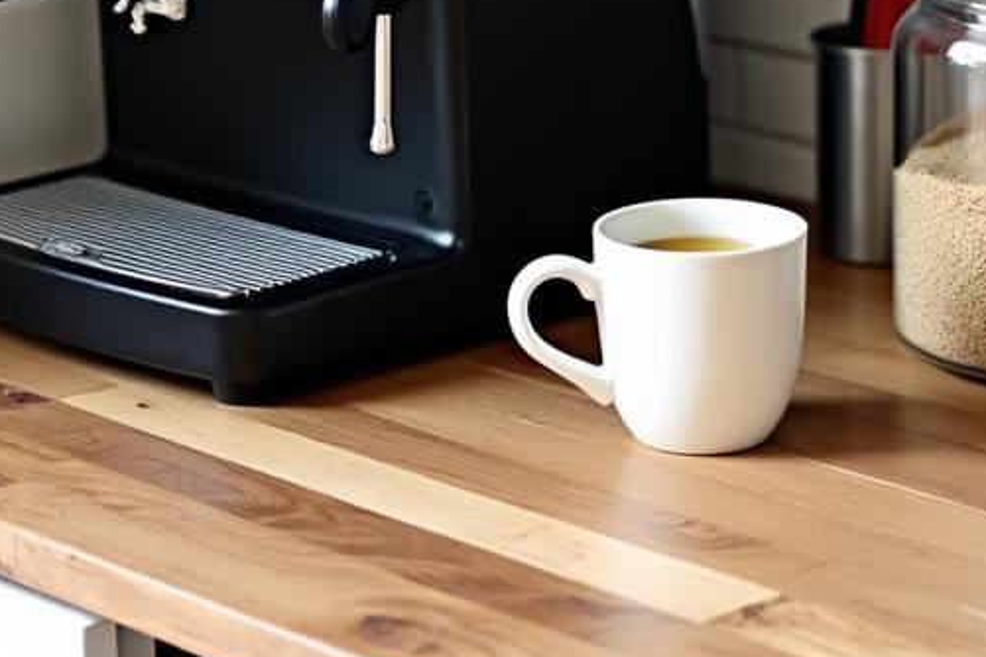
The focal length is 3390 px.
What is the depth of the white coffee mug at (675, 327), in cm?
174.2
